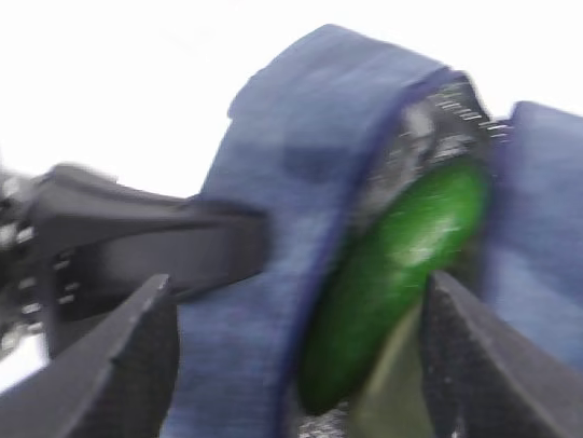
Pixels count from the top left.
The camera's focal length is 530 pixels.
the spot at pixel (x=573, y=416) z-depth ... 2.7 inches
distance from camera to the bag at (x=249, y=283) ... 6.7 inches
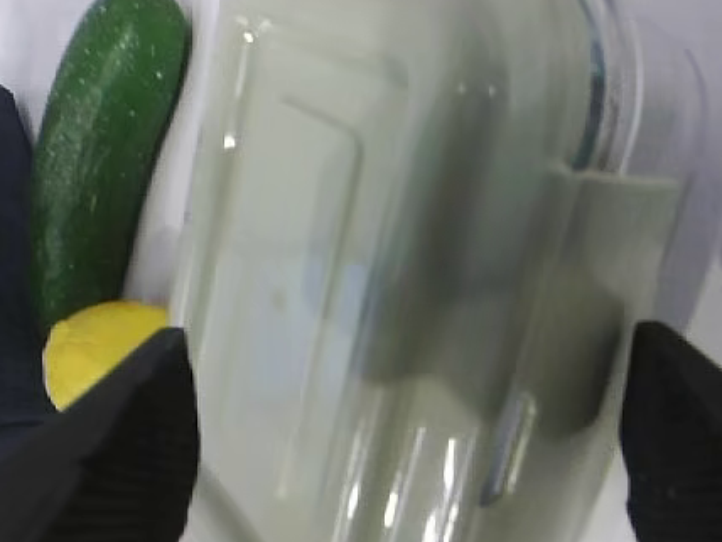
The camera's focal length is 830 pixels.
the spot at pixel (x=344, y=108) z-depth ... 5.0 inches
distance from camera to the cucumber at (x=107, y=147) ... 12.4 inches
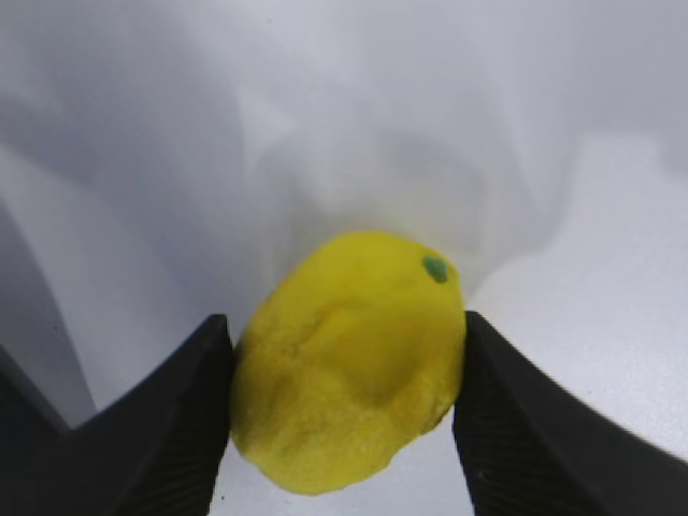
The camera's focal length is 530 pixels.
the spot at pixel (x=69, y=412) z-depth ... 7.7 inches
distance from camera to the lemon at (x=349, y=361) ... 4.0 inches
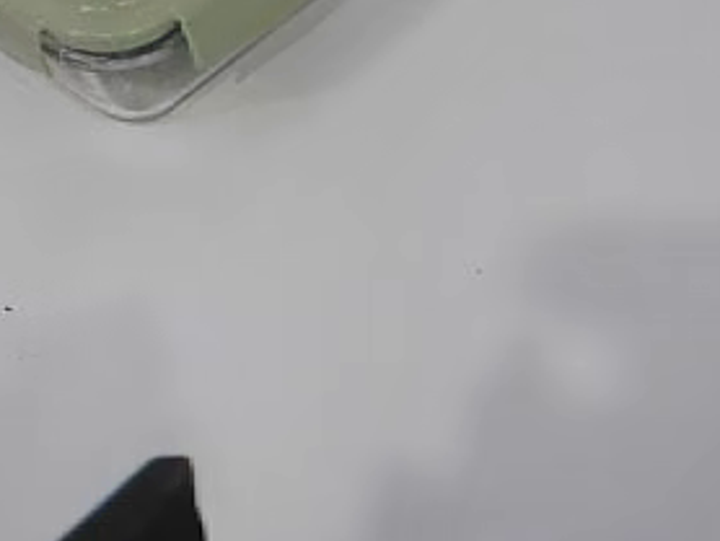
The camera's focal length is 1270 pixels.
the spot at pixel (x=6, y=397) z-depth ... 15.5 inches
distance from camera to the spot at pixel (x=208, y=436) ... 15.0 inches
